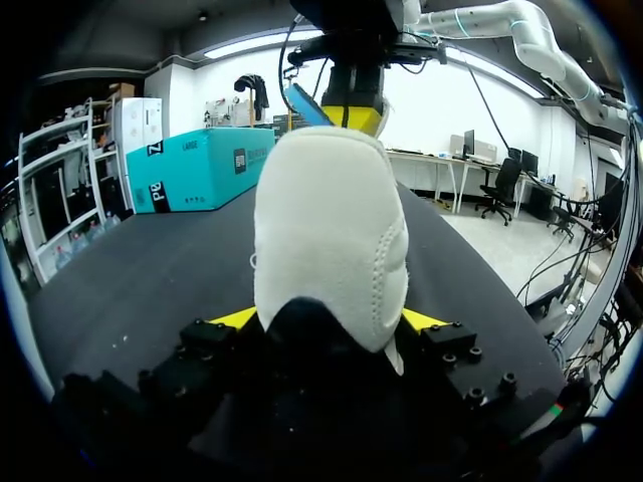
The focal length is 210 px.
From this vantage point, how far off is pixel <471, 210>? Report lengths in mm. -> It's roughly 2665 mm from the lens.
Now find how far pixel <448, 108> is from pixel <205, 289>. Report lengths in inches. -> approx 144.2 in
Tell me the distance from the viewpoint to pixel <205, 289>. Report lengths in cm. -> Looks like 16.6 cm.
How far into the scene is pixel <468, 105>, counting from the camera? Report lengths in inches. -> 92.9 in, roughly.
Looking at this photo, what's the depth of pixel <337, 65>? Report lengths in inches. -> Roughly 5.5 in.
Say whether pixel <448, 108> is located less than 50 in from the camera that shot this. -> nope
